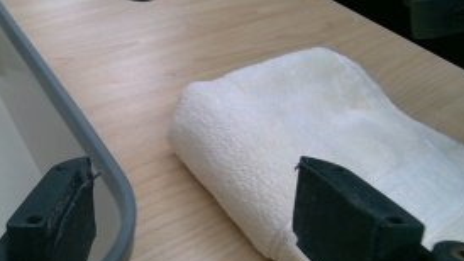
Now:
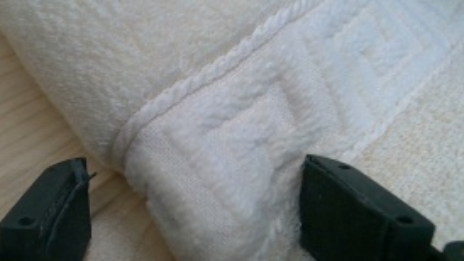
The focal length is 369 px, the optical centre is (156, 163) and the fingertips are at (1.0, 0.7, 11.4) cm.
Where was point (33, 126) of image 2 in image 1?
[217, 239]
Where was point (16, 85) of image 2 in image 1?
[205, 216]
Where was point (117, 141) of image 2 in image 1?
[275, 241]
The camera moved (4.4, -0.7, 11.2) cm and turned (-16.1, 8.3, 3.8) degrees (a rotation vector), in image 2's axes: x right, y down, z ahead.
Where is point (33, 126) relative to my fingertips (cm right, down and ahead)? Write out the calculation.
Match in image 1: (217, 239)
Lens distortion: small
Without the rotation = (217, 239) rotated by (16.1, -8.3, -3.8) degrees = (163, 131)
Disparity in x = 163 − 33 = 130 px
Pixels from centre = 163 − 156 = 7 px
Depth = (focal length × move right − pixels from centre × move ahead) ÷ disparity = (369 × 4.4 − 7 × 11.2) ÷ 130 = (1623.6 − 78.4) ÷ 130 = 1545.2 ÷ 130 = 11.9 cm
Right of the camera = (x − centre x) × depth ÷ focal length = (33 − 156) × 11.9 ÷ 369 = -4.0 cm
Down from the camera = (y − centre y) × depth ÷ focal length = (126 − 163) × 11.9 ÷ 369 = -1.2 cm
Offset = (right, down, depth) − fingertips = (-4.0, -1.2, 11.9) − (1.0, 0.7, 11.4) = (-5.0, -1.9, 0.5) cm
Between the fingers? maybe
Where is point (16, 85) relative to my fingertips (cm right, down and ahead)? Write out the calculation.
Match in image 1: (205, 216)
Lens distortion: small
Without the rotation = (205, 216) rotated by (16.1, -8.3, -3.8) degrees = (151, 110)
Disparity in x = 151 − 16 = 135 px
Pixels from centre = 151 − 156 = -5 px
Depth = (focal length × move right − pixels from centre × move ahead) ÷ disparity = (369 × 4.4 − (-5) × 11.2) ÷ 135 = (1623.6 − (-56)) ÷ 135 = 1679.6 ÷ 135 = 12.4 cm
Right of the camera = (x − centre x) × depth ÷ focal length = (16 − 156) × 12.4 ÷ 369 = -4.7 cm
Down from the camera = (y − centre y) × depth ÷ focal length = (85 − 163) × 12.4 ÷ 369 = -2.6 cm
Offset = (right, down, depth) − fingertips = (-4.7, -2.6, 12.4) − (1.0, 0.7, 11.4) = (-5.7, -3.3, 1.0) cm
Between the fingers? no
